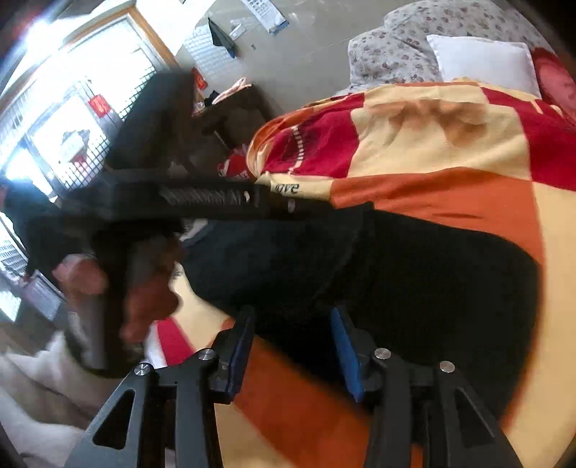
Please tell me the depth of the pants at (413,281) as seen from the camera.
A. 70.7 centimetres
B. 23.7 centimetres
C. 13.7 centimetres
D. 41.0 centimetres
C. 13.7 centimetres
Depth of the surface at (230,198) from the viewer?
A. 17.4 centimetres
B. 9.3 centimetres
B. 9.3 centimetres
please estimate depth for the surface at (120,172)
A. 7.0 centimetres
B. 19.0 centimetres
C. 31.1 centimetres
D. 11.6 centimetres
A. 7.0 centimetres
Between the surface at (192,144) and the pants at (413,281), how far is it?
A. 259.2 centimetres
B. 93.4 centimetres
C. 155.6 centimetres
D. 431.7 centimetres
C. 155.6 centimetres
